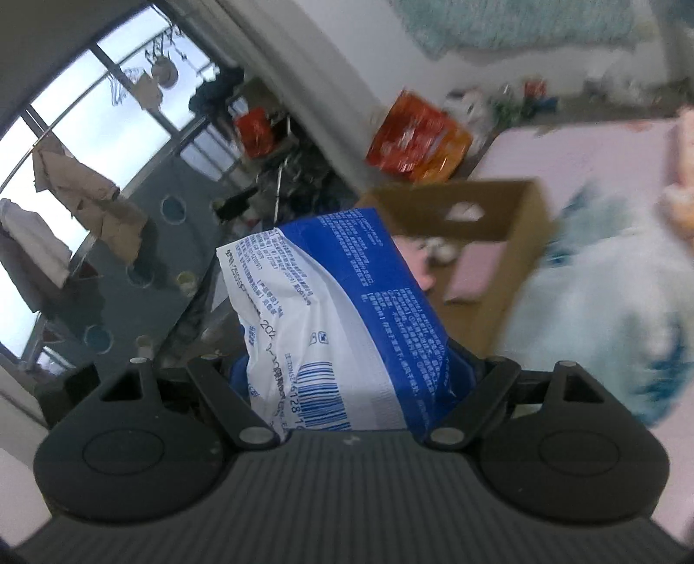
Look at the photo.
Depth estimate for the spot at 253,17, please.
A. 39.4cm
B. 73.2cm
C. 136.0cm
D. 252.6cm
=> C. 136.0cm
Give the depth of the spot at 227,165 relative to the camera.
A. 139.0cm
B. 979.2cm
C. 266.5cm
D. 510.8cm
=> C. 266.5cm
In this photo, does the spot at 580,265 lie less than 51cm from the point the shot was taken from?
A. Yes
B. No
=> A. Yes
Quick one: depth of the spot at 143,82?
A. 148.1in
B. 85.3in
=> B. 85.3in
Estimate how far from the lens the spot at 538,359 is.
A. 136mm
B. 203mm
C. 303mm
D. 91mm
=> B. 203mm
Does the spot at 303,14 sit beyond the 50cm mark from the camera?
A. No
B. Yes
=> B. Yes
